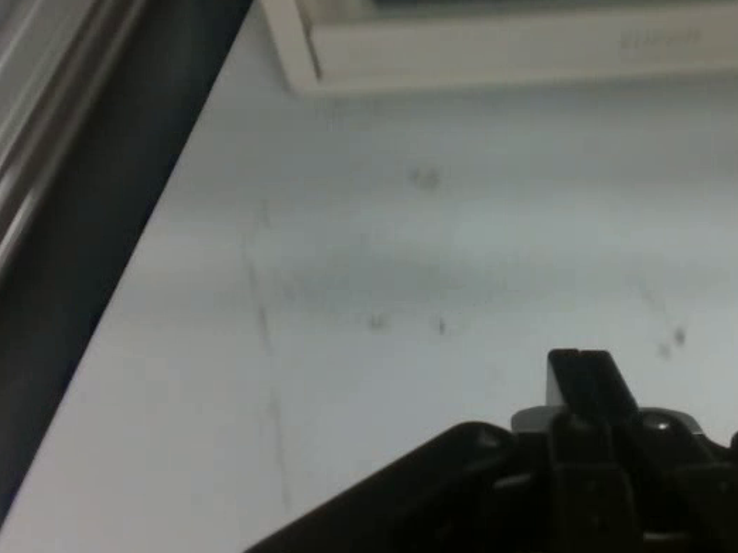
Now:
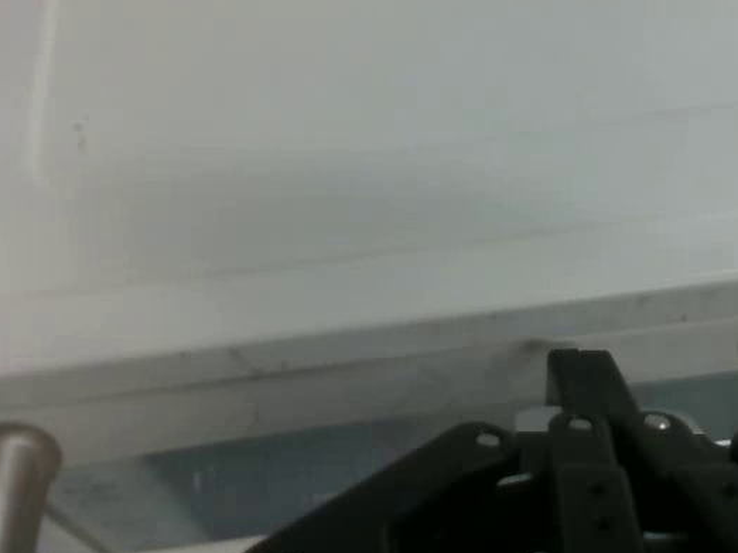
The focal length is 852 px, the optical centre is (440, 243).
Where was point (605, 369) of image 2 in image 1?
on the gripper
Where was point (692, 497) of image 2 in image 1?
on the gripper
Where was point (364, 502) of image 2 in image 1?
on the gripper
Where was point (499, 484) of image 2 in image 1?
moved
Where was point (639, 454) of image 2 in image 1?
on the gripper
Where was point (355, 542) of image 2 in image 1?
on the gripper
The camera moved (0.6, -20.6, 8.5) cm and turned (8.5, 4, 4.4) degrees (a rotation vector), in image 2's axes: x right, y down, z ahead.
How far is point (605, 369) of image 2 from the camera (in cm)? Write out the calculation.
Same point in image 1: it moves with the camera, so can't triangulate
Depth by eye ≈ 16.4 cm
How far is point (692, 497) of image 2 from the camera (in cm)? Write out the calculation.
Same point in image 1: it moves with the camera, so can't triangulate
Depth by eye ≈ 11.1 cm
